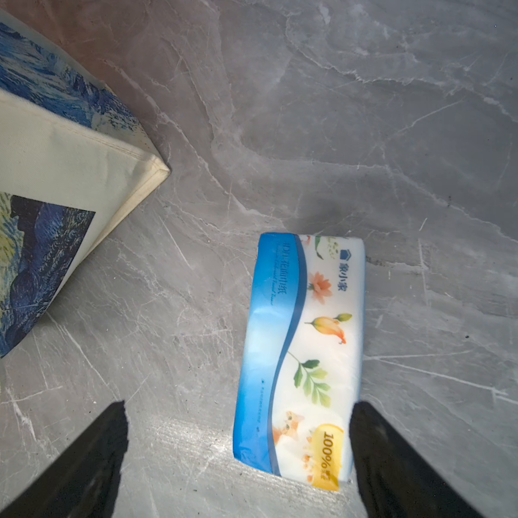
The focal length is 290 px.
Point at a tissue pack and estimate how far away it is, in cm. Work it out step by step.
Position in the image: (298, 394)
Opposite edges: (244, 354), (361, 366)
Apparent size = sqrt((361 - 244)^2 + (366 - 354)^2) = 118 px
Physical size: about 6.8 cm
Depth = focal length * physical size / apparent size = 290 * 6.8 / 118 = 16.7 cm
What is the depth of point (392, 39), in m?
0.271
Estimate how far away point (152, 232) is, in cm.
31.5
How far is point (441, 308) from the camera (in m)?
0.230
